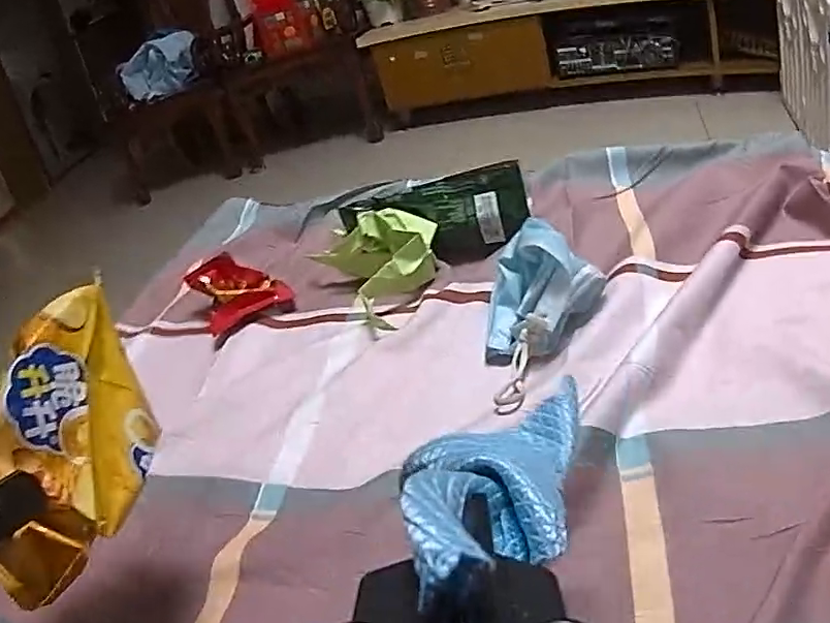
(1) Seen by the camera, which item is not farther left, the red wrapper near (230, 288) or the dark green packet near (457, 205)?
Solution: the dark green packet
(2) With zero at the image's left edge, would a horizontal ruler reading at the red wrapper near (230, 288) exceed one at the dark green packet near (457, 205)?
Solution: no
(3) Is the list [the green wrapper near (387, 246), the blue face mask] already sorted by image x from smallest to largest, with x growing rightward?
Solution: yes
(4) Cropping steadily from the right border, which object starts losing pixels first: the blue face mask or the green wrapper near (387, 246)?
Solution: the blue face mask
